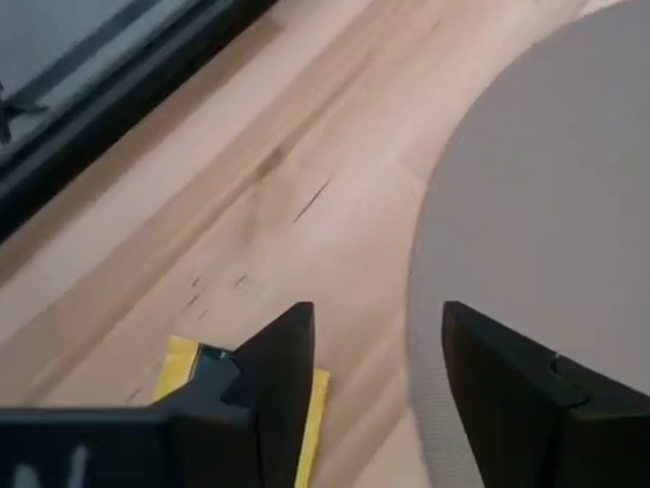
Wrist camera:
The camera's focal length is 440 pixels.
[request] Find the distance between pixel 639,19 and the camera. (Unit: cm)
[reply] 21.9 cm
[request] Now determine: pixel 477,350 or pixel 352,221, which is farther from the camera?
[reply] pixel 352,221
[request] Looking at this photo, is pixel 501,466 or pixel 228,113 farther from where the picture was taken?
[reply] pixel 228,113
